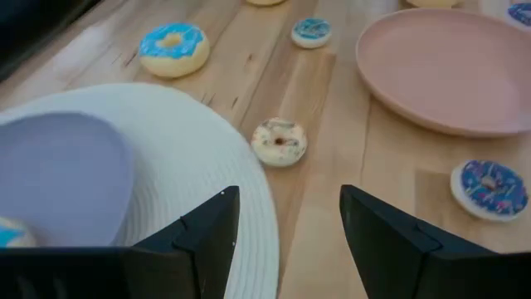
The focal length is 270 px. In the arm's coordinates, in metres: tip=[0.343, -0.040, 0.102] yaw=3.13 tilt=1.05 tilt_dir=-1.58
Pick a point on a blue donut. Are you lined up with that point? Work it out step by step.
Blue donut: at (191, 33)
Spot straight below the gripper: (285, 272)
Error right in the picture ≈ -0.100 m
Error up in the picture ≈ 0.255 m
Picture right, in the arm's axes = (cos(yaw), sin(yaw)) = (cos(3.13), sin(3.13)) = (-1.000, 0.012)
Picture up, in the arm's axes = (-sin(yaw), cos(yaw)) = (-0.012, -1.000)
Move = error right × picture right + error up × picture up = -0.100 × (-1.000, 0.012) + 0.255 × (-0.012, -1.000) = (0.097, -0.256) m
Target = tip + move = (0.343, -0.040) + (0.097, -0.256) = (0.440, -0.296) m
Length of the move = √(0.097² + (-0.256)²) = 0.274 m
Lined up (within 0.02 m)? 0.274 ≥ 0.02, so no
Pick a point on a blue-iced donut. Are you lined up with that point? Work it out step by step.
Blue-iced donut: at (489, 191)
Spot straight below the gripper: (285, 272)
Error right in the picture ≈ 0.150 m
Error up in the picture ≈ 0.047 m
Picture right, in the arm's axes = (cos(yaw), sin(yaw)) = (cos(3.13), sin(3.13)) = (-1.000, 0.012)
Picture up, in the arm's axes = (-sin(yaw), cos(yaw)) = (-0.012, -1.000)
Move = error right × picture right + error up × picture up = 0.150 × (-1.000, 0.012) + 0.047 × (-0.012, -1.000) = (-0.151, -0.045) m
Target = tip + move = (0.343, -0.040) + (-0.151, -0.045) = (0.192, -0.085) m
Length of the move = √((-0.151)² + (-0.045)²) = 0.158 m
Lined up (within 0.02 m)? 0.158 ≥ 0.02, so no
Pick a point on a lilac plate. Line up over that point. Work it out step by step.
Lilac plate: at (67, 156)
Spot straight below the gripper: (285, 272)
Error right in the picture ≈ -0.195 m
Error up in the picture ≈ 0.100 m
Picture right, in the arm's axes = (cos(yaw), sin(yaw)) = (cos(3.13), sin(3.13)) = (-1.000, 0.012)
Picture up, in the arm's axes = (-sin(yaw), cos(yaw)) = (-0.012, -1.000)
Move = error right × picture right + error up × picture up = -0.195 × (-1.000, 0.012) + 0.100 × (-0.012, -1.000) = (0.194, -0.102) m
Target = tip + move = (0.343, -0.040) + (0.194, -0.102) = (0.537, -0.142) m
Length of the move = √(0.194² + (-0.102)²) = 0.219 m
Lined up to begin with (within 0.02 m)? 0.219 ≥ 0.02, so no
